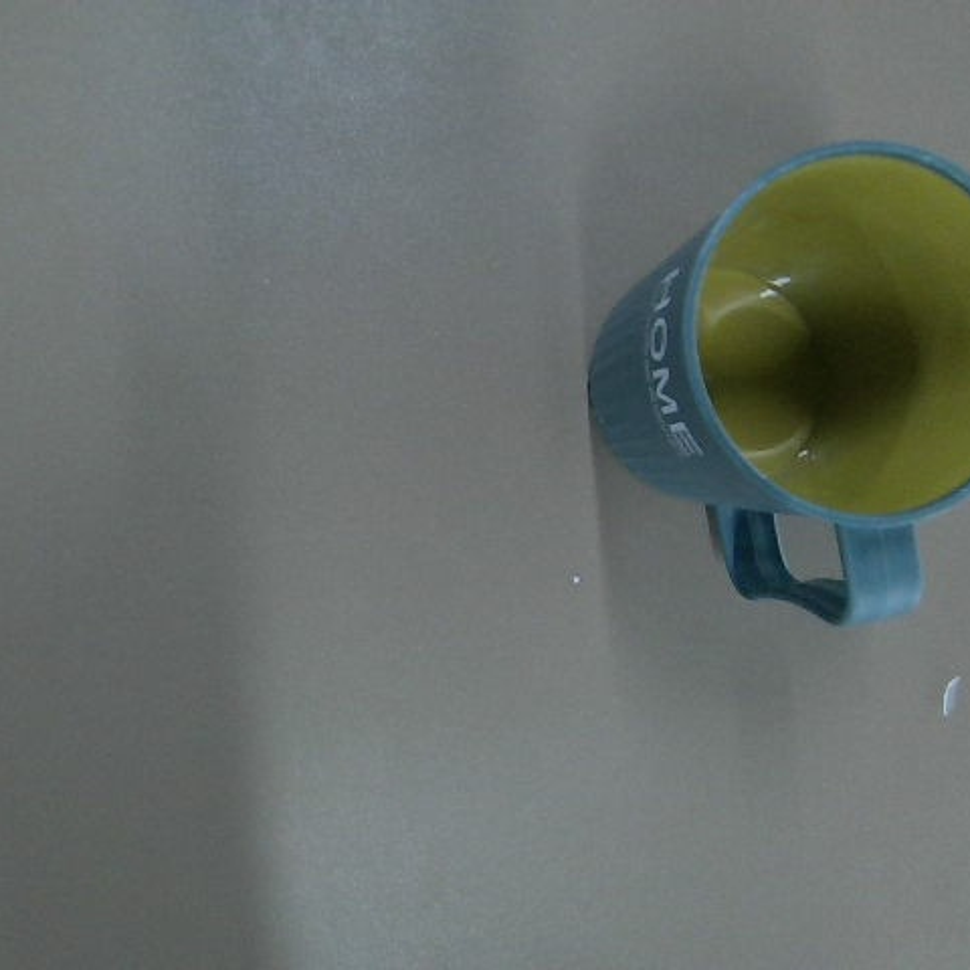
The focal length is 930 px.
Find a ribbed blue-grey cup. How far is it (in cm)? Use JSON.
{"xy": [827, 346], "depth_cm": 29.0}
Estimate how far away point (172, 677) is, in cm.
29.1
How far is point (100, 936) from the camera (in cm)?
29.0
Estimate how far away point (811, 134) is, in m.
0.301
